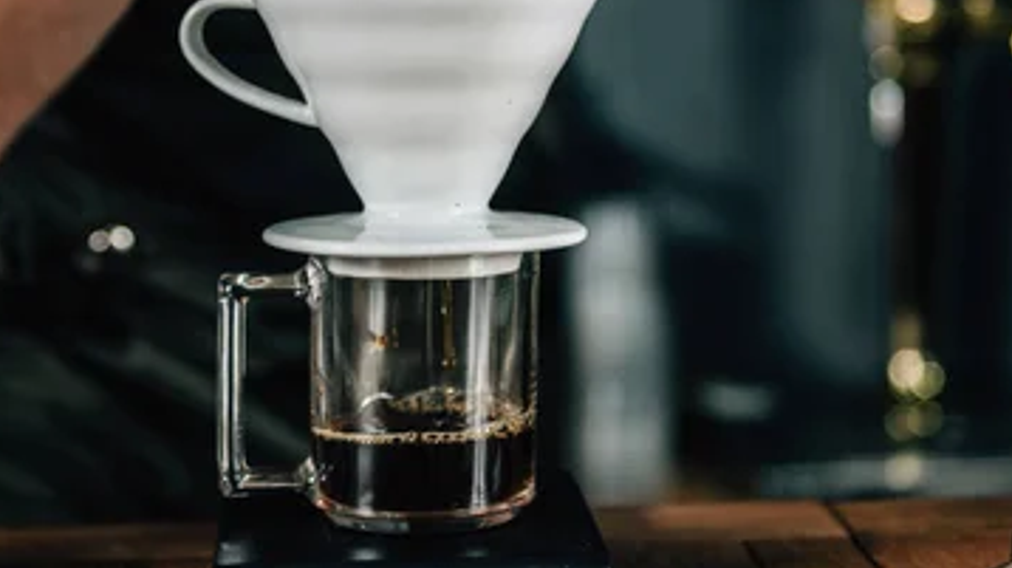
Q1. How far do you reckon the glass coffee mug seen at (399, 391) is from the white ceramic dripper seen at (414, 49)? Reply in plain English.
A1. Around 110 mm.

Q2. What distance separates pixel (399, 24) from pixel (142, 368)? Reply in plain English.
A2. That's roughly 395 mm.

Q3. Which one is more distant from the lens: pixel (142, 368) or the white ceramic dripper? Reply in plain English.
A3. Pixel (142, 368) is further away.

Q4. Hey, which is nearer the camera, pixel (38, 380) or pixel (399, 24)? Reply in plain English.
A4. Pixel (399, 24) sits closer.

